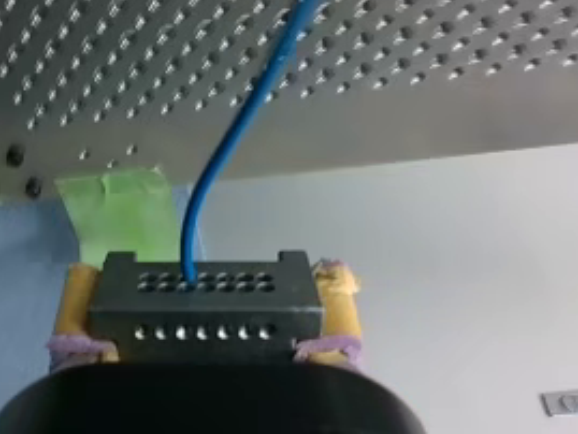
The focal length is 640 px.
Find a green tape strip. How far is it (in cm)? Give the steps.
Location: (119, 203)
Edge pixels: (73, 226), (175, 212)
Size in the image = √((175 - 73)² + (226 - 212)²) = 103 px
Physical size ≈ 6.8 cm
Distance from the camera = focal length × physical size / size in the image = 640 × 6.8 / 103 = 42.3 cm
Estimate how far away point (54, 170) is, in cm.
40.9
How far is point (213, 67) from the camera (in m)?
0.349
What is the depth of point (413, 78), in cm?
35.8
